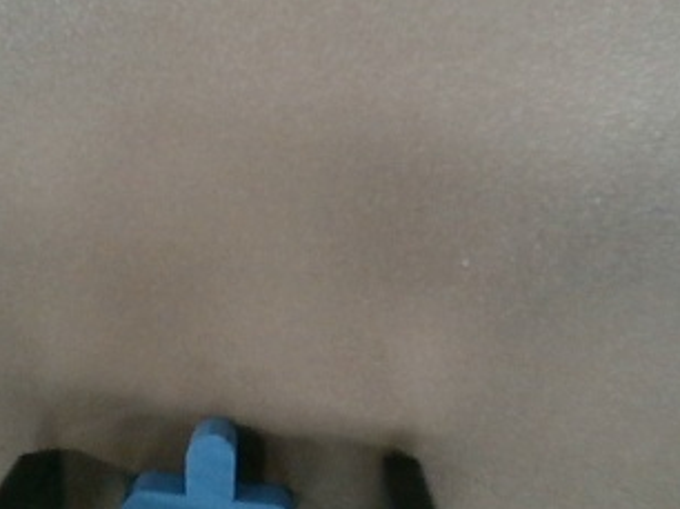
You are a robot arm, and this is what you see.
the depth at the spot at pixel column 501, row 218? 0.149 meters.
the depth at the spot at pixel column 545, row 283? 0.151 meters.
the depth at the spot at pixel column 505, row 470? 0.158 meters.
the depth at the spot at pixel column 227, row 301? 0.149 meters.
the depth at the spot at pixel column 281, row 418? 0.154 meters.
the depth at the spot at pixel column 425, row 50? 0.142 meters.
